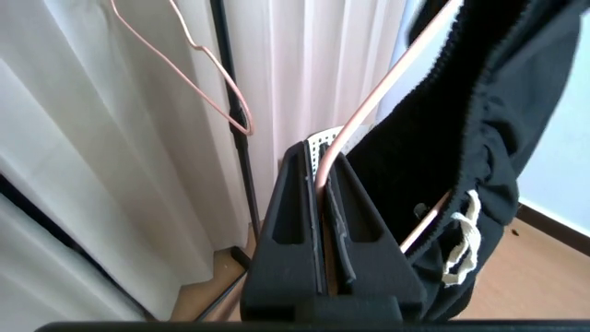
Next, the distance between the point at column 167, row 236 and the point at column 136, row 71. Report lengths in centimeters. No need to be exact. 50
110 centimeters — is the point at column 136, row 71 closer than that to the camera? Yep
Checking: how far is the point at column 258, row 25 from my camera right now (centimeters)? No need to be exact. 74
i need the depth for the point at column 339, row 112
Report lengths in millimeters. 1200
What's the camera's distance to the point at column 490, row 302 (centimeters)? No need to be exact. 109
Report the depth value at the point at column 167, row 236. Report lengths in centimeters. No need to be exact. 89
